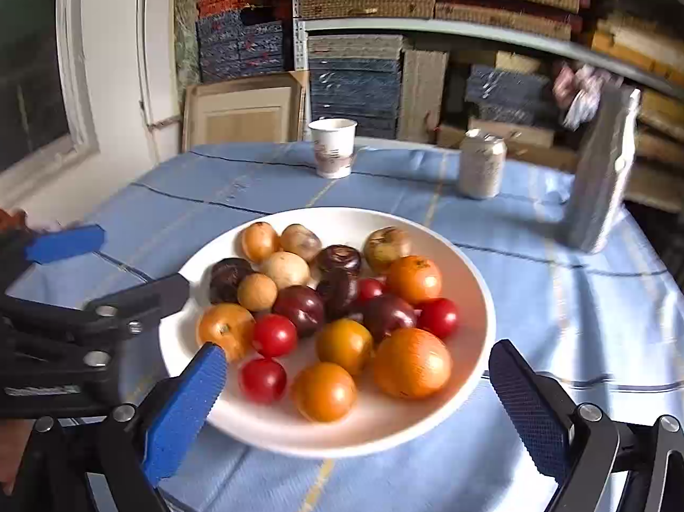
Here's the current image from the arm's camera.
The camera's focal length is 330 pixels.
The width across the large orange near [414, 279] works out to 0.044 m.
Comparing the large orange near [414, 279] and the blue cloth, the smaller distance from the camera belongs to the blue cloth.
